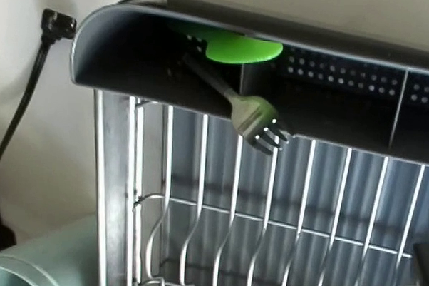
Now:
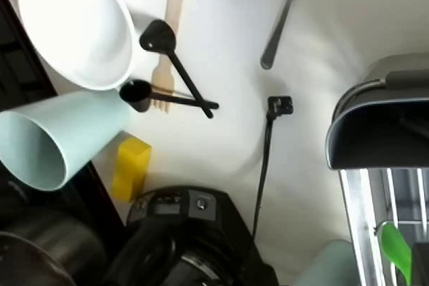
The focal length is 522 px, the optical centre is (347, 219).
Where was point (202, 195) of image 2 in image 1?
out of view
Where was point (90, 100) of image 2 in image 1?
out of view
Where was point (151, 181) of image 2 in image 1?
out of view
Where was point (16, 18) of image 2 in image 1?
out of view
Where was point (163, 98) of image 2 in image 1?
out of view
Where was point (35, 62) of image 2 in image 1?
out of view
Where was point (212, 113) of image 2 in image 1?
out of view
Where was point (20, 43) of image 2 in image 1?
out of view
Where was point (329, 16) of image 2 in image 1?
out of view
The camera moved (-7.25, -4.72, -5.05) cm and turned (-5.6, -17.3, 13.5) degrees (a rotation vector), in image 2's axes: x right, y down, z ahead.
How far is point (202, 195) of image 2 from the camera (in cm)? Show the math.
Match in image 1: out of view, so can't triangulate
Depth by eye: about 63.9 cm
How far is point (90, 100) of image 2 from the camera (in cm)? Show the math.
Match in image 1: out of view, so can't triangulate
Depth by eye: about 57.7 cm
